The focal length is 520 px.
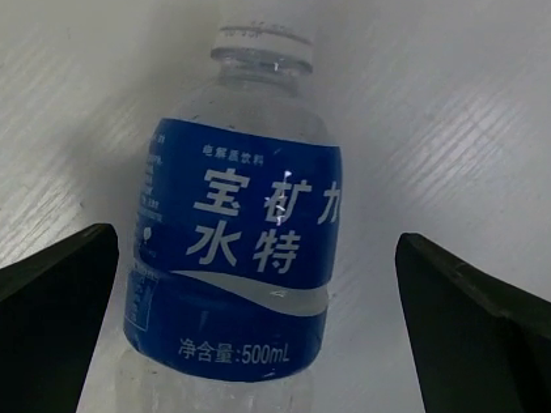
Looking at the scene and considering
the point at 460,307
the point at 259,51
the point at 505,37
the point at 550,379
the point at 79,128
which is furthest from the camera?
the point at 505,37

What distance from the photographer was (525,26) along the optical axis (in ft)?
0.69

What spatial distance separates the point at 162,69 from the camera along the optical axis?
0.605 ft

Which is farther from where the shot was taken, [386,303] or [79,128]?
[386,303]

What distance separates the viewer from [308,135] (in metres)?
0.14

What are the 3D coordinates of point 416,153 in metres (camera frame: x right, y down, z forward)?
(0.057, -0.022, 0.208)

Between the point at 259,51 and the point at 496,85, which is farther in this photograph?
the point at 496,85

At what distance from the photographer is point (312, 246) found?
0.458ft

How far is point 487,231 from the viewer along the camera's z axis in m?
0.22

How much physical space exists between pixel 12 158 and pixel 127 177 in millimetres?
40

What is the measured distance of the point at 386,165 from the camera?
207 millimetres

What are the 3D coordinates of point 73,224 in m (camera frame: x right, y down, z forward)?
(-0.074, 0.006, 0.187)

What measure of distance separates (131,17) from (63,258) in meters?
0.10

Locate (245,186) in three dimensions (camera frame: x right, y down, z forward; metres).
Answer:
(-0.008, -0.005, 0.132)

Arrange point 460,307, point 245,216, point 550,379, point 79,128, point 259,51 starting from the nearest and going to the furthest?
point 550,379
point 460,307
point 245,216
point 259,51
point 79,128

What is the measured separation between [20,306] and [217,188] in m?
0.05

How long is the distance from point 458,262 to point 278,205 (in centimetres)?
4.6

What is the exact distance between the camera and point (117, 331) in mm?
197

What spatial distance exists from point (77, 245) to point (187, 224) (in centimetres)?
2.7

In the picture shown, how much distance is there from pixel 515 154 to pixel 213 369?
0.513 ft

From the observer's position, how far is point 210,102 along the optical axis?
0.15m

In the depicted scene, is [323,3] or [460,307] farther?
[323,3]

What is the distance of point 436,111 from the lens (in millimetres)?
207
